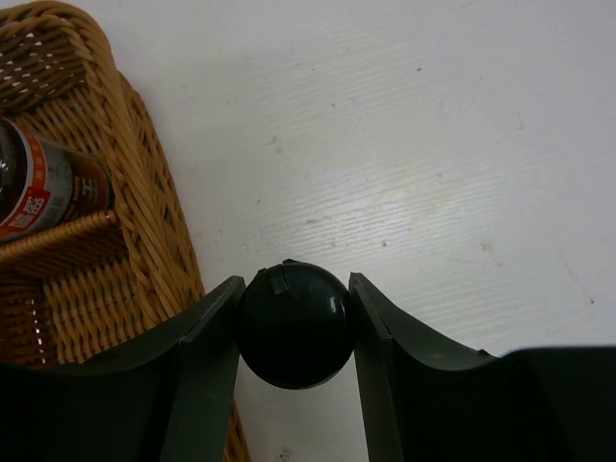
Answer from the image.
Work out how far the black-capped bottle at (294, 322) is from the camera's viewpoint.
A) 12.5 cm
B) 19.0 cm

A)

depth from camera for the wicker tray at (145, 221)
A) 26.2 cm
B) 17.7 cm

B)

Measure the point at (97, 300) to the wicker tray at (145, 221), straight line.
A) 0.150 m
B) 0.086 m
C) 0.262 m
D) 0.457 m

B)

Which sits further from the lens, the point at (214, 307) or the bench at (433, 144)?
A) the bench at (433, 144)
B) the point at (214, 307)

A)

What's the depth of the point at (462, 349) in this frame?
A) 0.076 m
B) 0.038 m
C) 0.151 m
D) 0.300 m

A)

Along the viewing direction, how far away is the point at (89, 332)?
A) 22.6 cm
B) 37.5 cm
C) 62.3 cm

A)

